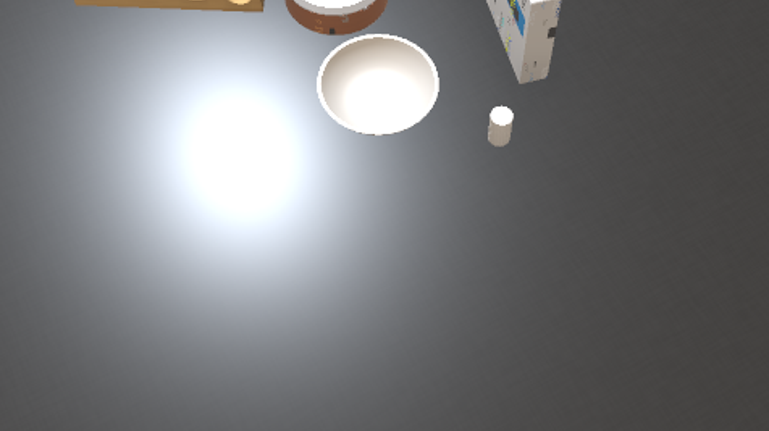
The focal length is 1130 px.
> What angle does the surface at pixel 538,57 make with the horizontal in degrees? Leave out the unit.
90
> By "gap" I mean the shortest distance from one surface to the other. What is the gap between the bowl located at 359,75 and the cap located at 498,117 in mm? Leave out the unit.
44
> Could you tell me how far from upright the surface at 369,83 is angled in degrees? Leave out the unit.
89
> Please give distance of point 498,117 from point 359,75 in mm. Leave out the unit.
122
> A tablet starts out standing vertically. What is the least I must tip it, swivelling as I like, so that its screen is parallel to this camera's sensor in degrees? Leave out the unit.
62
